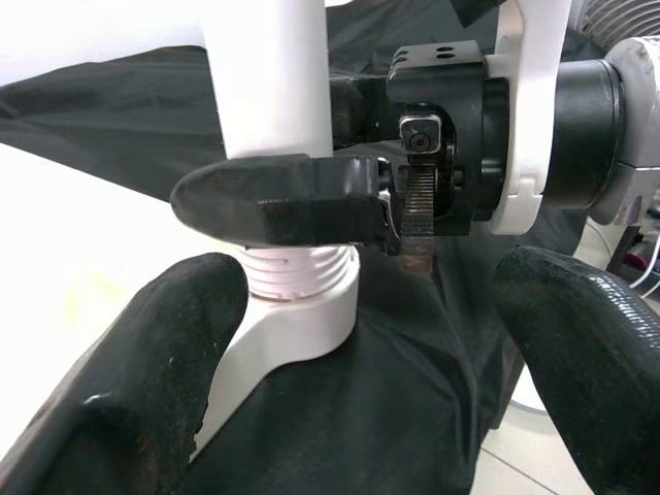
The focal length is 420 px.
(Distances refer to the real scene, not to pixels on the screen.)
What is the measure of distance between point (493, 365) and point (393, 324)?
4.6cm

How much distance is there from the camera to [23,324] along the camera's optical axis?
175 mm

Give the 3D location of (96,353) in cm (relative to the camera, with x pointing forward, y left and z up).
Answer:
(6.0, 3.5, -1.5)

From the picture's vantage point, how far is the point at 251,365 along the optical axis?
0.531 feet

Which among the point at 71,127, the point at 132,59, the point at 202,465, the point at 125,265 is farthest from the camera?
the point at 132,59

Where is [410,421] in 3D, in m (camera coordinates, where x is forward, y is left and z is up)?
(0.154, -0.028, -0.064)

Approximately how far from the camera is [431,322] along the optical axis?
0.616ft

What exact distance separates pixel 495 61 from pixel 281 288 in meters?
0.10

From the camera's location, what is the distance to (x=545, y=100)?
4.16 inches

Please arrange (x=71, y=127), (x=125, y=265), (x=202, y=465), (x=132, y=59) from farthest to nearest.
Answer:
(x=132, y=59)
(x=71, y=127)
(x=125, y=265)
(x=202, y=465)

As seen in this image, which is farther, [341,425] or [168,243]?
[168,243]

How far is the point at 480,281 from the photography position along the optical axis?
8.22 inches

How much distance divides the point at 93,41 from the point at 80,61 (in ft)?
0.09

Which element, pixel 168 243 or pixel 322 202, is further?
pixel 168 243

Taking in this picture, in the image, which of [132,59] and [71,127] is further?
[132,59]

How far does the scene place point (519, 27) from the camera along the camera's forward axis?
0.10 m

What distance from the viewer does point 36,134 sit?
0.35 meters

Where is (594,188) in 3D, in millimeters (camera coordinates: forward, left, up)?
(122, -77, 17)

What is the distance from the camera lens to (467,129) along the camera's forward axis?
113 millimetres

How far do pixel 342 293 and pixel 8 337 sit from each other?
0.14m

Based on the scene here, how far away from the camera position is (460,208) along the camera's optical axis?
4.92 inches

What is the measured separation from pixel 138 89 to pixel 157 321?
413 mm

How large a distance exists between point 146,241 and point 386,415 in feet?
0.44
